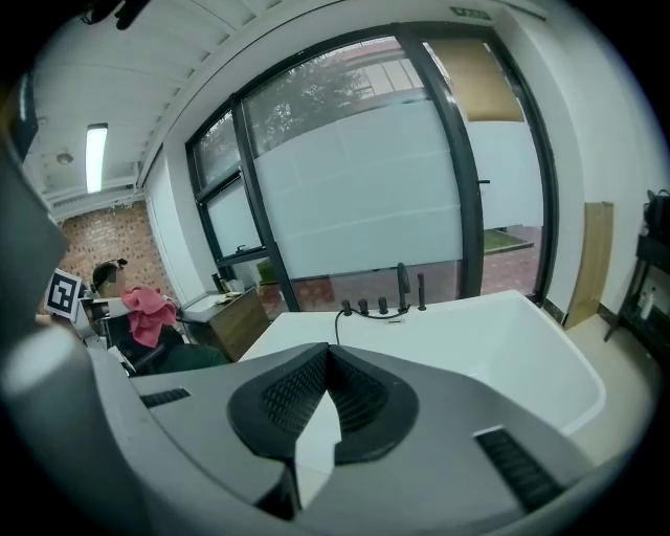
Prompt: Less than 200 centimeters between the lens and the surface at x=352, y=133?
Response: Yes.

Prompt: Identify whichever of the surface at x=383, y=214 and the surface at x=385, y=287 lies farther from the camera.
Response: The surface at x=385, y=287 is the farther one.

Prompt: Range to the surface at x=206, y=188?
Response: Somewhere near 138.2 centimeters.

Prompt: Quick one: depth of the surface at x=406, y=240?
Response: I'd estimate 107.9 centimeters.

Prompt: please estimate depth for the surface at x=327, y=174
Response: Maybe 108.4 centimeters.

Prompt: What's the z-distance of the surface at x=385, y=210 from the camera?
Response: That's 105.7 centimeters.

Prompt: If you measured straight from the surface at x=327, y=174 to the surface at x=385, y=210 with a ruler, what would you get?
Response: 51.2 centimeters

